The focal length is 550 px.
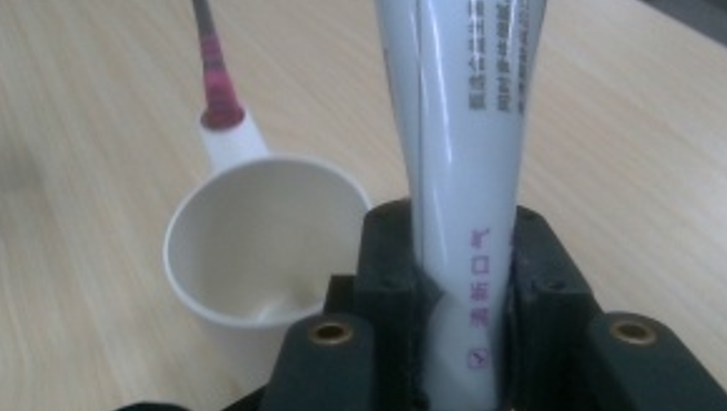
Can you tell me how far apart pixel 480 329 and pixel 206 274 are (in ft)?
0.56

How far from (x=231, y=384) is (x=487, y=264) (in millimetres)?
216

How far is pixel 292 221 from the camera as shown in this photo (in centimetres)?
24.4

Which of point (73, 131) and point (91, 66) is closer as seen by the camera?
point (73, 131)

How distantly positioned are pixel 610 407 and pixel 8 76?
488mm

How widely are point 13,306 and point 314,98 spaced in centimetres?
22.2

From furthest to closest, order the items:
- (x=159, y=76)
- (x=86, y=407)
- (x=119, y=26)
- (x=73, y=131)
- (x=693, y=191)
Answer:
(x=119, y=26) → (x=159, y=76) → (x=73, y=131) → (x=693, y=191) → (x=86, y=407)

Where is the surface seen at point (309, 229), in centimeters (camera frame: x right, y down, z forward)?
(-2.4, 1.1, 24.6)

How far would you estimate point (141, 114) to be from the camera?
0.39 meters

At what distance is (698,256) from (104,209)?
1.152 feet

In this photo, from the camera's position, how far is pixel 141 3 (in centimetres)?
48.9

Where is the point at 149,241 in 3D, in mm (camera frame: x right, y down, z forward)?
(-123, 21, 322)

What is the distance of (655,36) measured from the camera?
1.436 ft

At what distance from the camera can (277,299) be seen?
28.1 centimetres

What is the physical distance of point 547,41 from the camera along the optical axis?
43.7cm

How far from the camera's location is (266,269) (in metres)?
0.27

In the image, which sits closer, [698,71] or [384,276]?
[384,276]

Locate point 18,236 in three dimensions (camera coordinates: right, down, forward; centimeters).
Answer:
(-20.0, 1.8, 32.8)

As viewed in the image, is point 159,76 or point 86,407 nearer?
point 86,407

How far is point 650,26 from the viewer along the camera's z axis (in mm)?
447

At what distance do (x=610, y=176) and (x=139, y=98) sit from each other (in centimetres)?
33.2

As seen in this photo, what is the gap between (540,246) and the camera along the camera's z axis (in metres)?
0.08

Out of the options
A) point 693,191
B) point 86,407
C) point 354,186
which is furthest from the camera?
point 693,191
